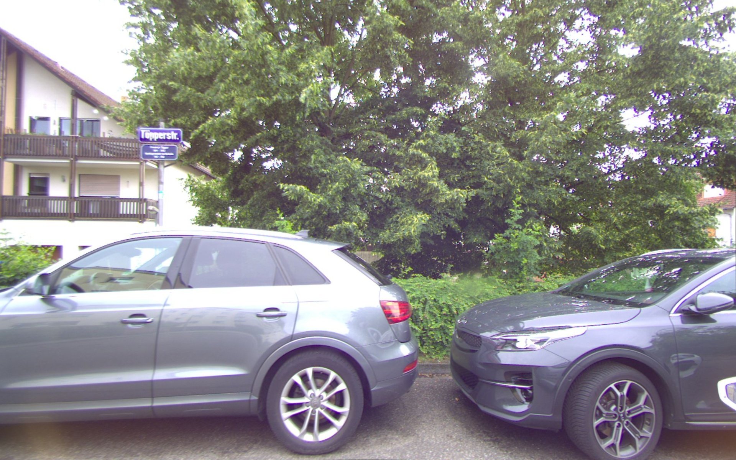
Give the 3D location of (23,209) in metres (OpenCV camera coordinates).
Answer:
(-16.31, -1.06, 17.71)

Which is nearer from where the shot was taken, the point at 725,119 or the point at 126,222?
the point at 725,119

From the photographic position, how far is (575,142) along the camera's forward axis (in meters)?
7.65

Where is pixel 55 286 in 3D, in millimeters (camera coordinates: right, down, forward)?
(-2194, 357, 2629)

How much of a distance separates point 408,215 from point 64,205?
2102cm

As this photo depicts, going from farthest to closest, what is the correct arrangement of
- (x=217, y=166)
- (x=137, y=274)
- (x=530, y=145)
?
(x=217, y=166) → (x=530, y=145) → (x=137, y=274)

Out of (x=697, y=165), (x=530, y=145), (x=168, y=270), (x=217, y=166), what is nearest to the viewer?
(x=168, y=270)

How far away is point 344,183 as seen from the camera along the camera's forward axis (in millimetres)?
5656

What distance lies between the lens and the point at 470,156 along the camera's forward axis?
25.0 feet

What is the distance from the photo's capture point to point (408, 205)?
6.54 meters

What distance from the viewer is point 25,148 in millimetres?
19023

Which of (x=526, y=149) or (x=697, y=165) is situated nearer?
(x=526, y=149)

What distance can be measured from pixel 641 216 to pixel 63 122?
2522 centimetres

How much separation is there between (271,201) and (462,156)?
167 inches

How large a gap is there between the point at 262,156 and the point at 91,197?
45.9 feet

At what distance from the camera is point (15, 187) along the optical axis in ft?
61.6

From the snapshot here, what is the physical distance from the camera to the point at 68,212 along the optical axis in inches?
698

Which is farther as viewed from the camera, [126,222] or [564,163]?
[126,222]

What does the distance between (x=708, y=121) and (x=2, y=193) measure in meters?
25.4

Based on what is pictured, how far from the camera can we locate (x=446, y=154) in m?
7.24

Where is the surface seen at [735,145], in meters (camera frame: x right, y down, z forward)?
(6.37, -1.46, 6.60)

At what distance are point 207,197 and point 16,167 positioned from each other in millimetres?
15590

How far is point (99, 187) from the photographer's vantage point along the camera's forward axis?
19.4 metres
